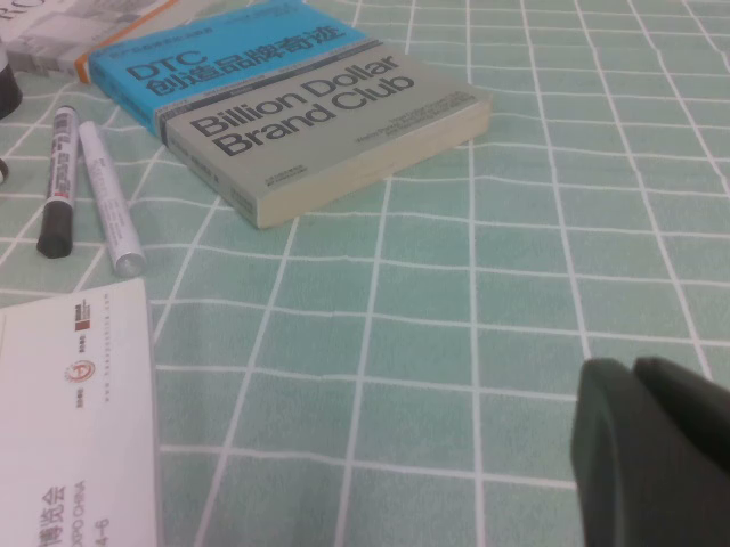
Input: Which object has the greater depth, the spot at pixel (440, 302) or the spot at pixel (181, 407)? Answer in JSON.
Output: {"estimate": "spot at pixel (440, 302)"}
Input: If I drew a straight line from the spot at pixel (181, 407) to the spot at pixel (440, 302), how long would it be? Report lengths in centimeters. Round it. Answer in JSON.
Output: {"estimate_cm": 12}
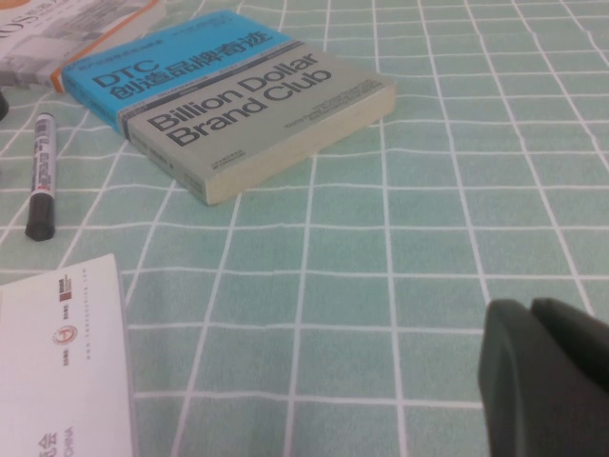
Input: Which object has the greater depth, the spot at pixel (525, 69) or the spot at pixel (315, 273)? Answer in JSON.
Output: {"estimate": "spot at pixel (525, 69)"}
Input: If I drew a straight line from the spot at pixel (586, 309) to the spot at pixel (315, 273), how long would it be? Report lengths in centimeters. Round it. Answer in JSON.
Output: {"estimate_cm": 13}
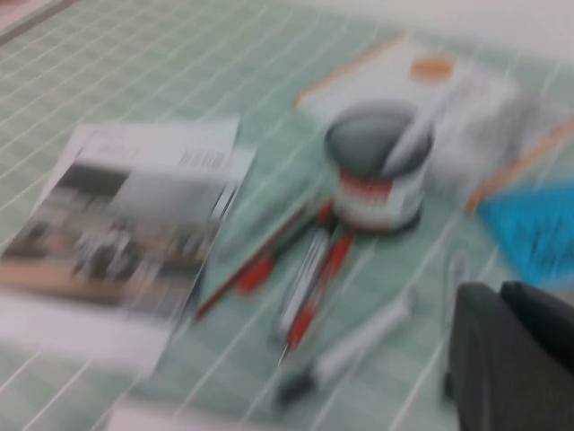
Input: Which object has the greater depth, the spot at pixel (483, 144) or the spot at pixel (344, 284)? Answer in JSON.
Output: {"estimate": "spot at pixel (483, 144)"}
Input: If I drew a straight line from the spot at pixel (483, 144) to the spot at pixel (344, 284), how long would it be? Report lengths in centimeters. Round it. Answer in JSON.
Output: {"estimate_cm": 21}
